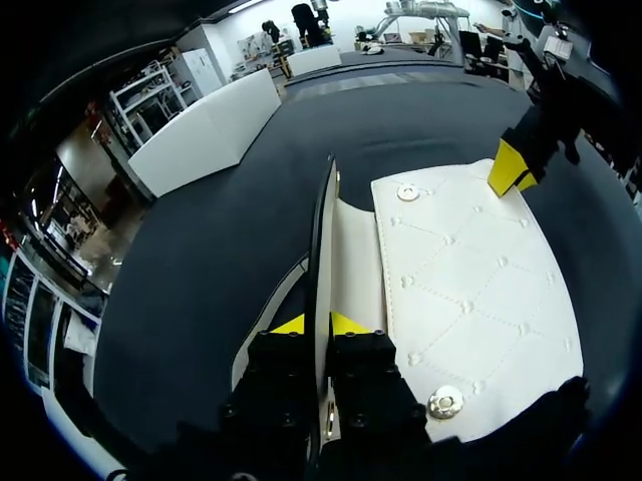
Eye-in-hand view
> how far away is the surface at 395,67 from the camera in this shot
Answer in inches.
Around 30.8 inches
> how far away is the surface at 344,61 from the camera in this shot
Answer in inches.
Around 43.9 inches
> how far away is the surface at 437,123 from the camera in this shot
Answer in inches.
Around 12.1 inches
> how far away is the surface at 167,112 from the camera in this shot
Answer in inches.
Around 98.9 inches
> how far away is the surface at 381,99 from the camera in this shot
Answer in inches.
Around 17.0 inches
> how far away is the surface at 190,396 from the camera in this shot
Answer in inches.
Around 5.6 inches
